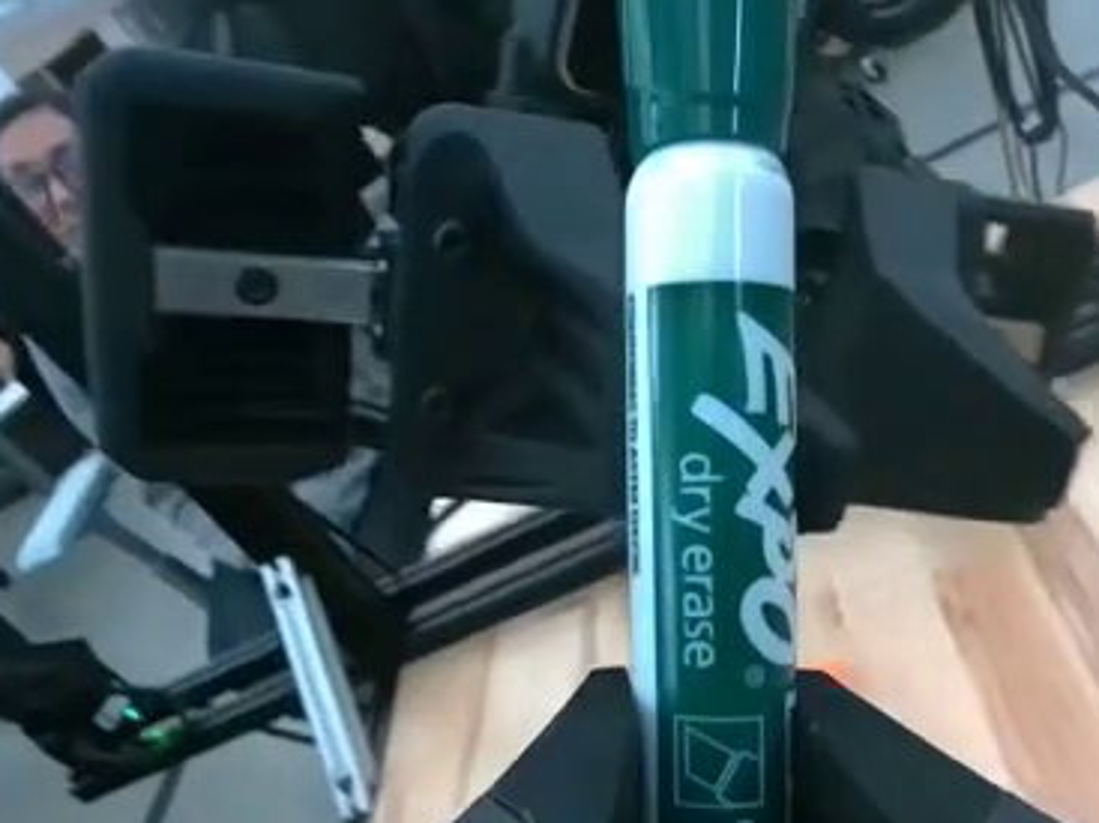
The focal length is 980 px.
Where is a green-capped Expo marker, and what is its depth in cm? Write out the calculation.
Location: (711, 40)
Edges: (631, 532), (796, 532)
Span in the image = 796 − 631 = 165 px
True span ≈ 1.6 cm
Depth = focal length × true span / span in the image = 980 × 1.6 / 165 = 9.5 cm
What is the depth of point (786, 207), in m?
0.093
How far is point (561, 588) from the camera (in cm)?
59.4
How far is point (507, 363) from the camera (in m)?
0.151
